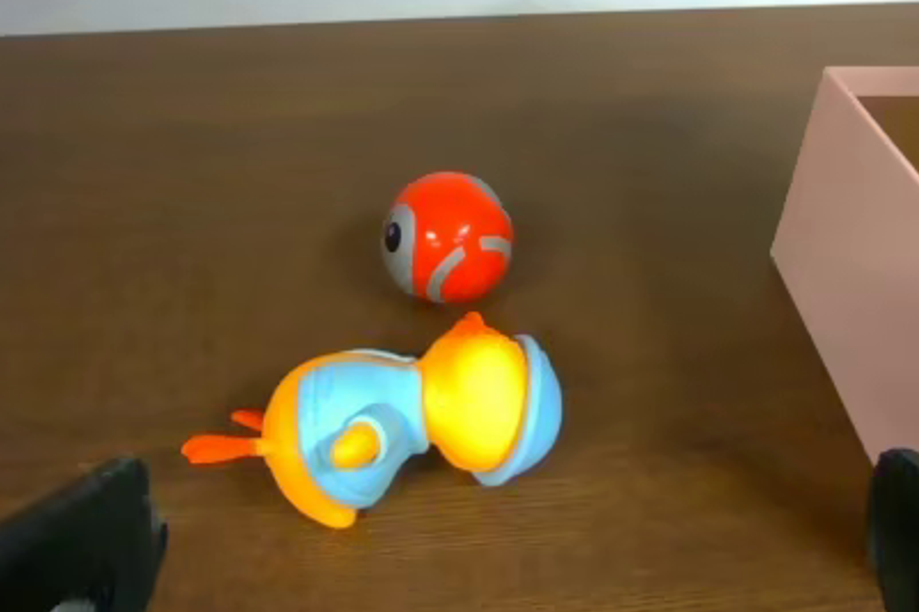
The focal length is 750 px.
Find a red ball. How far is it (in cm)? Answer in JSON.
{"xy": [450, 225], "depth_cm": 31.1}
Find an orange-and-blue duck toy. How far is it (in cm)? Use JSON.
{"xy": [367, 404], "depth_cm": 23.7}
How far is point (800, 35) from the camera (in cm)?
58.3
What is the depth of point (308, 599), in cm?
23.8
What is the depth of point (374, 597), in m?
0.239
